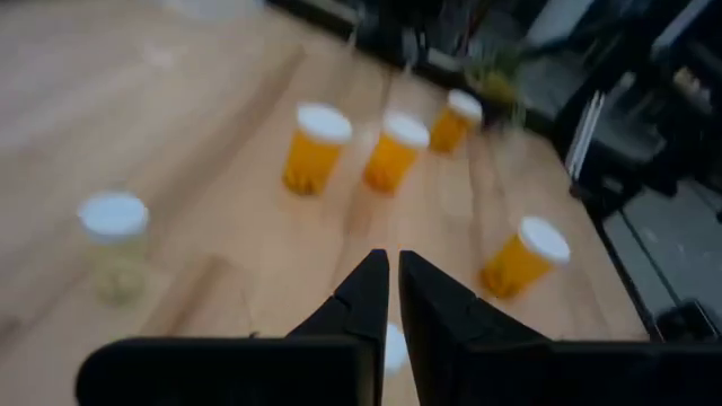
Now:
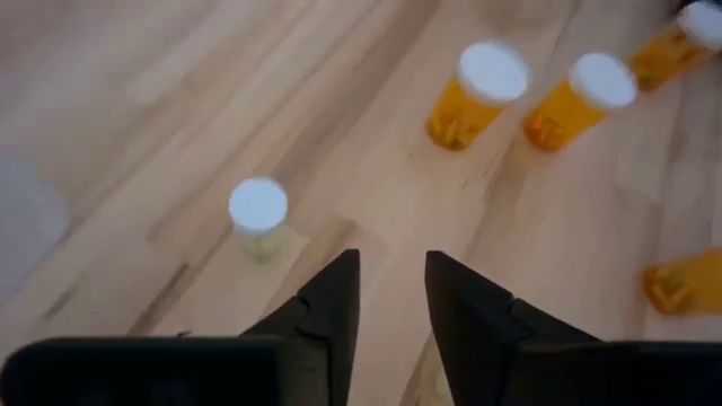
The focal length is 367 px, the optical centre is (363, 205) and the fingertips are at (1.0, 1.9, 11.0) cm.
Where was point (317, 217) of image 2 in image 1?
[181, 256]
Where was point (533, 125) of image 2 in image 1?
[369, 172]
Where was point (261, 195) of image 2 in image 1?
[120, 206]
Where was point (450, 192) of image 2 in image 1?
[311, 228]
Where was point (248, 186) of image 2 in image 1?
[105, 200]
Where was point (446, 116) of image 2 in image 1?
[296, 163]
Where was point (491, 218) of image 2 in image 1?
[349, 245]
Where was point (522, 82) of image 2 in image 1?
[349, 128]
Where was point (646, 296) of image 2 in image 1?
[485, 286]
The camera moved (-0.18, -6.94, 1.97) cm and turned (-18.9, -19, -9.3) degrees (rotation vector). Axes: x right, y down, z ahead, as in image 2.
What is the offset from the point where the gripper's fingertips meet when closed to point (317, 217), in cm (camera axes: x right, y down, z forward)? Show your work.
Match in image 1: (181, 256)
Lens distortion: small
Without the rotation = (181, 256) rotated by (18.9, 19, 9.3) degrees = (318, 116)
Disparity in y = 116 - 217 = -101 px
Pixels from centre = 116 - 205 = -89 px
Depth = (focal length * move down - pixels from centre * move ahead) / disparity = (367 * (-6.94) - (-89) * 1.97) / (-101) = (-2546.98 - (-175.33)) / (-101) = -2371.65 / (-101) = 23.5 cm
Right of the camera = (x - centre x) * depth / focal length = (317 - 363) * 23.5 / 367 = -2.9 cm
Down from the camera = (y - centre y) * depth / focal length = (217 - 205) * 23.5 / 367 = 0.8 cm
From the fingertips = (right, down, depth) - fingertips = (-2.9, 0.8, 23.5) - (1.0, 1.9, 11.0) = (-3.9, -1.1, 12.5) cm
If I closed now, would that point be between the fingertips? no
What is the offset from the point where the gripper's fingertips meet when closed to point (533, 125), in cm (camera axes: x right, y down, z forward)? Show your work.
Match in image 1: (369, 172)
Lens distortion: small
Without the rotation = (369, 172) rotated by (18.9, 19, 9.3) degrees = (521, 46)
Disparity in y = 46 - 125 = -79 px
Pixels from centre = 46 - 205 = -159 px
Depth = (focal length * move down - pixels from centre * move ahead) / disparity = (367 * (-6.94) - (-159) * 1.97) / (-79) = (-2546.98 - (-313.23)) / (-79) = -2233.75 / (-79) = 28.3 cm
Right of the camera = (x - centre x) * depth / focal length = (533 - 363) * 28.3 / 367 = 13.1 cm
Down from the camera = (y - centre y) * depth / focal length = (125 - 205) * 28.3 / 367 = -6.2 cm
From the fingertips = (right, down, depth) - fingertips = (13.1, -6.2, 28.3) - (1.0, 1.9, 11.0) = (12.1, -8.1, 17.3) cm
If I closed now, would that point be between the fingertips? no
